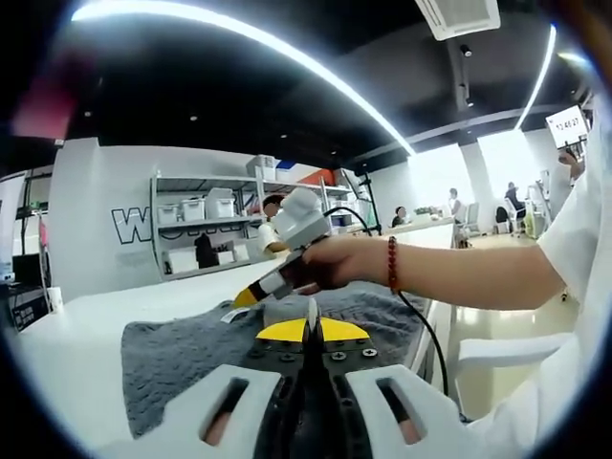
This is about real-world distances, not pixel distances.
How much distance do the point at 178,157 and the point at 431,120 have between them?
500.2cm

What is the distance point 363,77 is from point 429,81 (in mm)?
1241

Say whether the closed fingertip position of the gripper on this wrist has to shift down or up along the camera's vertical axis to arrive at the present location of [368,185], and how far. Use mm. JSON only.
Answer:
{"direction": "up", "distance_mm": 549}

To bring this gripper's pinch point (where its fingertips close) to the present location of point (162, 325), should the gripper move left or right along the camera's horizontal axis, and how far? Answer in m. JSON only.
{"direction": "left", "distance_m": 0.236}

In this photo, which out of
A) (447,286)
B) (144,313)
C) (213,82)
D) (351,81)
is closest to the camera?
(447,286)

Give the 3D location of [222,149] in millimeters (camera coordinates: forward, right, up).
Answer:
(3064, -1494, 1364)

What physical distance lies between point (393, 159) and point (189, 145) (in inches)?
191.69

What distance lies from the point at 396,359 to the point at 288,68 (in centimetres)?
279.9

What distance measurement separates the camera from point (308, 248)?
259 mm

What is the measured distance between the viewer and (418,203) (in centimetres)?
469.8

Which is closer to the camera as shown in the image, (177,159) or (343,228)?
(177,159)

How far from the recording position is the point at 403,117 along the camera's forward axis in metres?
3.323

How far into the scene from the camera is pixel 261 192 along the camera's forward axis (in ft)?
9.124

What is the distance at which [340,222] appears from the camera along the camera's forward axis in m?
4.619

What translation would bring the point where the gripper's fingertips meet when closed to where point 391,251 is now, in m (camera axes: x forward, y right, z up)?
(0.082, 0.092, 0.025)

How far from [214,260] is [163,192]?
3.921ft

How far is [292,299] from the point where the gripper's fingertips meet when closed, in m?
0.266

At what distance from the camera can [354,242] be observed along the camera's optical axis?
0.239 metres

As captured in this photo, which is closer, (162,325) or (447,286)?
(447,286)

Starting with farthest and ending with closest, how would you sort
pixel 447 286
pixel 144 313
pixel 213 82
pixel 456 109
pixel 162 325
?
pixel 456 109 → pixel 213 82 → pixel 144 313 → pixel 162 325 → pixel 447 286

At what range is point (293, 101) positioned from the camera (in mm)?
2612

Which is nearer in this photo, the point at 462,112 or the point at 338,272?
the point at 338,272

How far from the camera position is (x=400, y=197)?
197.68 inches

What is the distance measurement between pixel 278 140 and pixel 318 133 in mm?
799

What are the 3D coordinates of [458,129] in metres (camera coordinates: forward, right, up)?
(3.502, 3.679, 2.445)

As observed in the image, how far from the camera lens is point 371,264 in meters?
0.220

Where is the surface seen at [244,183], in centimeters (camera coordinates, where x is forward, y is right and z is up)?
(281.6, -95.3, 67.3)
